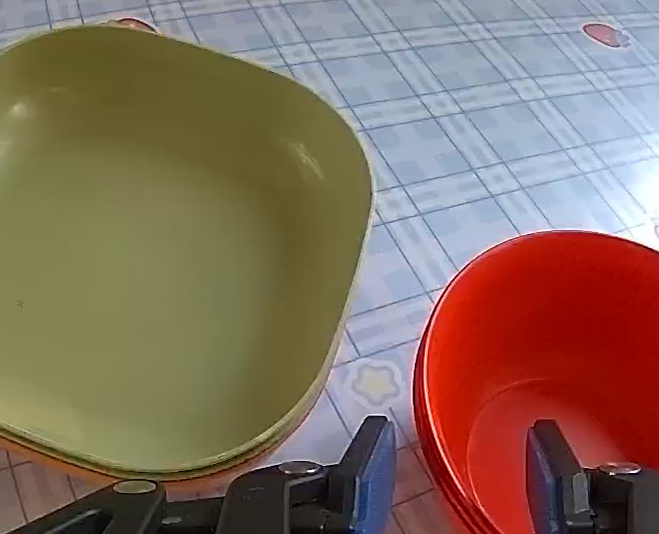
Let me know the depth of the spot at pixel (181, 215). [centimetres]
24.1 centimetres

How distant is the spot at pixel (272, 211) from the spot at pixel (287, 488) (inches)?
6.0 inches

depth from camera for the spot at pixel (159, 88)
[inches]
9.5 inches

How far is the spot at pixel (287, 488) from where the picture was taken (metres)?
0.100 metres

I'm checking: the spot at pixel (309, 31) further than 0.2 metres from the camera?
yep

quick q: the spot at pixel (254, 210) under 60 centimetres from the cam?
yep

